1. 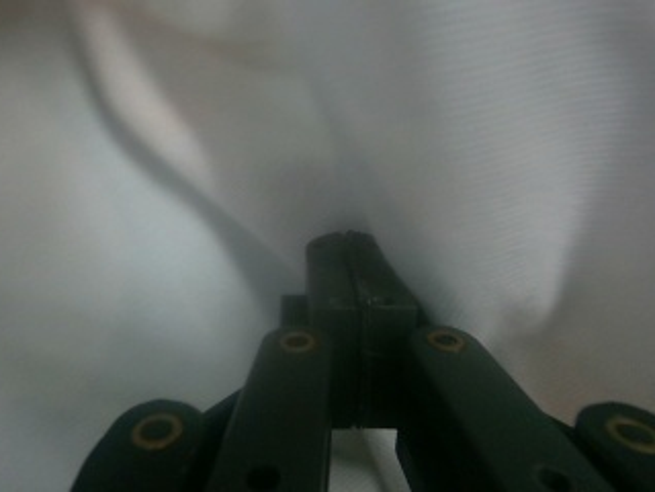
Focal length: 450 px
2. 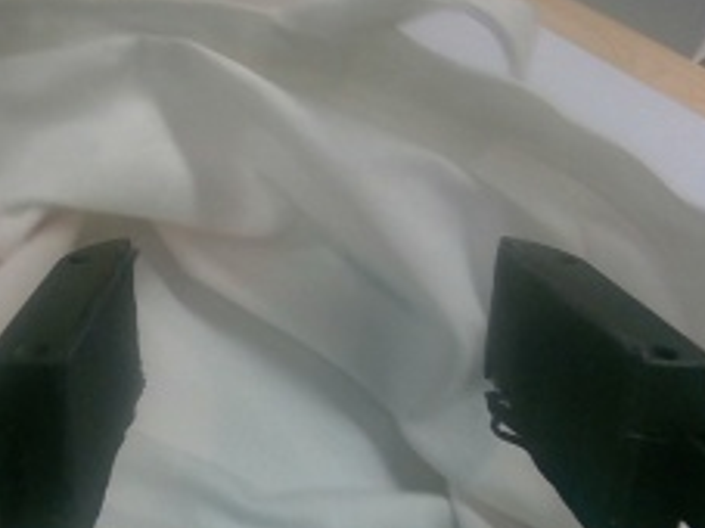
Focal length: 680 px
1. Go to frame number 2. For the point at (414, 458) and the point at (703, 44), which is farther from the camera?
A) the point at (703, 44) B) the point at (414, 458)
A) the point at (703, 44)
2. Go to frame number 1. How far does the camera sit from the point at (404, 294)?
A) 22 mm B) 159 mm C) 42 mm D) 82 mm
D) 82 mm
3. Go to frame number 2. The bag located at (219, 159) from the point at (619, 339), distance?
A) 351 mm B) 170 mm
B) 170 mm
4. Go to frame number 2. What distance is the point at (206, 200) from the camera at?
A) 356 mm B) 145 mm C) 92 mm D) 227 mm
D) 227 mm
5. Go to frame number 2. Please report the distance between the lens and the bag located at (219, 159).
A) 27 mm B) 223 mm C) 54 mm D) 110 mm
B) 223 mm
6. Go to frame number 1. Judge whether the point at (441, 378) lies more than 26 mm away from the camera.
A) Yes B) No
A) Yes
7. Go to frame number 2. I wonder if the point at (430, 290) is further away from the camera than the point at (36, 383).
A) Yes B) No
A) Yes
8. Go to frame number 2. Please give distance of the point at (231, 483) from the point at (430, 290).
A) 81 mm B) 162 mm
A) 81 mm
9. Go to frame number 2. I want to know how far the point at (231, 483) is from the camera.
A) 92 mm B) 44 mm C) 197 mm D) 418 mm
C) 197 mm
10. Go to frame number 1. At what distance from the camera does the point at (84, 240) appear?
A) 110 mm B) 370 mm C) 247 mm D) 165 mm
A) 110 mm
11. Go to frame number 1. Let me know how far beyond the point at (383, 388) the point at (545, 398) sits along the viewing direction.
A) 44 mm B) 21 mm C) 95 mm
A) 44 mm
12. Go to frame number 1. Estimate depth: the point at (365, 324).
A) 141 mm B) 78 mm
B) 78 mm
